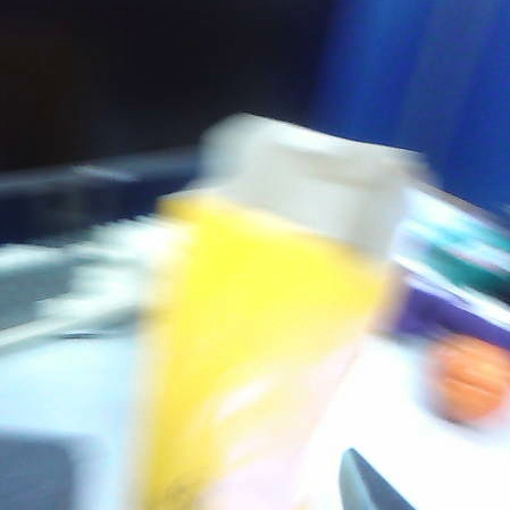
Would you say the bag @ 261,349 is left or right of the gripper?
right
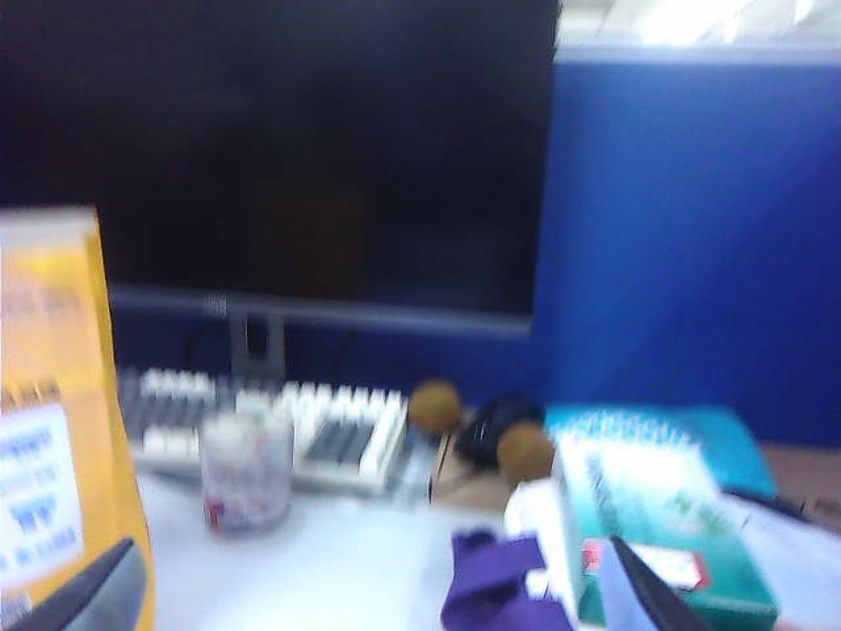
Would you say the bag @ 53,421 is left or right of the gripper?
left
